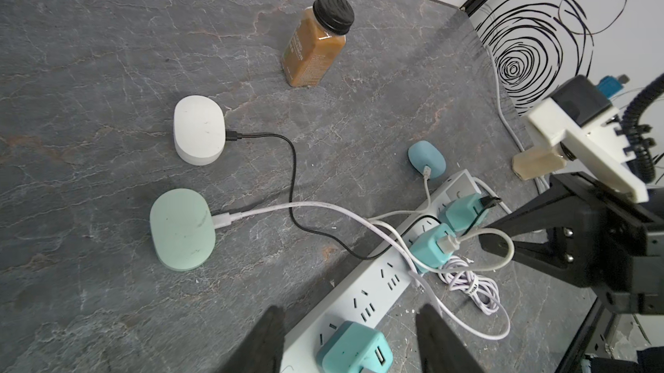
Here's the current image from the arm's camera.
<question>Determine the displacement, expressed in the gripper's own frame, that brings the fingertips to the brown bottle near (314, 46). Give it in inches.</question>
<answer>left 1.4 in; up 2.2 in; forward 9.8 in</answer>
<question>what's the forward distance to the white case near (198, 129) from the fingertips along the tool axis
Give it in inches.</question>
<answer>6.5 in</answer>
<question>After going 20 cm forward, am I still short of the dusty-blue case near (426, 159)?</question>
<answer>yes</answer>
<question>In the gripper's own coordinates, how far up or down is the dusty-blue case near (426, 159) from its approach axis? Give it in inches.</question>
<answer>down 3.8 in</answer>
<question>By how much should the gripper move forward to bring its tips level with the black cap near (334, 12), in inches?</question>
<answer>9.6 in</answer>
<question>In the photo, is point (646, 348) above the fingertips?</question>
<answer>no</answer>
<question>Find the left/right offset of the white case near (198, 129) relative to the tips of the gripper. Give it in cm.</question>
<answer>left 13.2 cm</answer>
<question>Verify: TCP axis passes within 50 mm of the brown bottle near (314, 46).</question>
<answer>no</answer>
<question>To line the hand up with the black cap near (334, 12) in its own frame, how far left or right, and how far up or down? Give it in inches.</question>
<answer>left 0.6 in; up 3.4 in</answer>
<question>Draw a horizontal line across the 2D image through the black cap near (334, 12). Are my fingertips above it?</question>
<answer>no</answer>
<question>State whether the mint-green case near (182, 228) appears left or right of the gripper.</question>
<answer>left</answer>
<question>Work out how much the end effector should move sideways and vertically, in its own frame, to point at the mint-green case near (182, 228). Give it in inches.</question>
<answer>left 5.0 in; down 2.0 in</answer>
